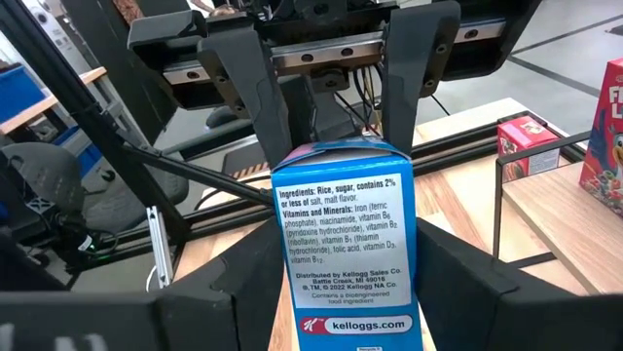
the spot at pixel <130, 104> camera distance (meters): 3.139
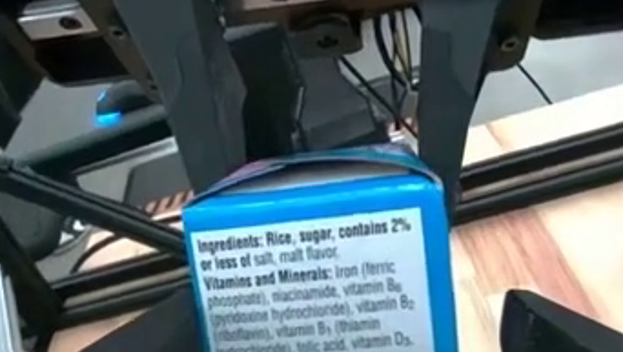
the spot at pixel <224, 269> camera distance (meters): 0.096
